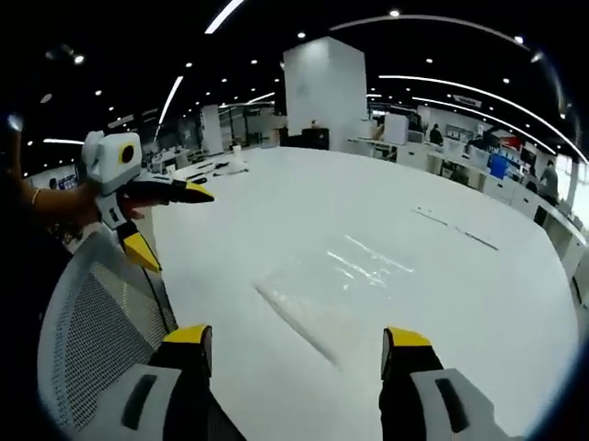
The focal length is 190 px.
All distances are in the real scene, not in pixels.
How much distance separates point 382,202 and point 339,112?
2.342 metres

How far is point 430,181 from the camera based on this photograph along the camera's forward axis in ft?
2.334

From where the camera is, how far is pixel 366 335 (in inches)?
7.87

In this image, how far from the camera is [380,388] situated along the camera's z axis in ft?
0.460

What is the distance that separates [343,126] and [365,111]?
1.541 feet

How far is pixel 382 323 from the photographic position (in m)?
0.211

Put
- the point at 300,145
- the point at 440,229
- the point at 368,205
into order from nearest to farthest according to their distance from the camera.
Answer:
the point at 440,229
the point at 368,205
the point at 300,145

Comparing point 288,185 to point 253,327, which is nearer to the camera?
point 253,327

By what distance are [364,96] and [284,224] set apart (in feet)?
9.287

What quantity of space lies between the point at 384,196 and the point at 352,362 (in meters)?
0.507

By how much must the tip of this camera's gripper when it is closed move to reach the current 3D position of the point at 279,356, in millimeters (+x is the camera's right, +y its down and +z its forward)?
(-30, 83, 58)

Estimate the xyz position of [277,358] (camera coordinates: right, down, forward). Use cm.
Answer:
(-2.0, 13.9, 18.4)

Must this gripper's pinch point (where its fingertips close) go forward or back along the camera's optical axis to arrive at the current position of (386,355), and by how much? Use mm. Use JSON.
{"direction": "back", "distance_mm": 50}

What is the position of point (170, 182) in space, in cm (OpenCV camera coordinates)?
(-18.0, -7.5, 23.1)

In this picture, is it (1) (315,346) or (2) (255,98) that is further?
(2) (255,98)

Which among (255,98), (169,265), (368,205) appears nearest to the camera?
(169,265)

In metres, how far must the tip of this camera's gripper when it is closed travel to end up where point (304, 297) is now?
0.137

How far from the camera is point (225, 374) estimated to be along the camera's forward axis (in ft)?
0.537

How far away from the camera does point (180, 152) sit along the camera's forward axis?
351.5 centimetres

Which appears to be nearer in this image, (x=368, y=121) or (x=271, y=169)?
(x=271, y=169)

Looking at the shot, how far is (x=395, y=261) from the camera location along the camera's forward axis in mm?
307

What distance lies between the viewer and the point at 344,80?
1984mm

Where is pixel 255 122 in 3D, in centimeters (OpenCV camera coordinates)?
(-115.9, -321.4, 484.8)

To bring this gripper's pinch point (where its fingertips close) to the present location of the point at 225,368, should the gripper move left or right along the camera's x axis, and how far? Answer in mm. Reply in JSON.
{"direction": "left", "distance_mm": 91}

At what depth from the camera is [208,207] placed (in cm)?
54.8

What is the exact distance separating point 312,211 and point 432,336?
0.379 metres

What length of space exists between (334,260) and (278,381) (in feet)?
0.700
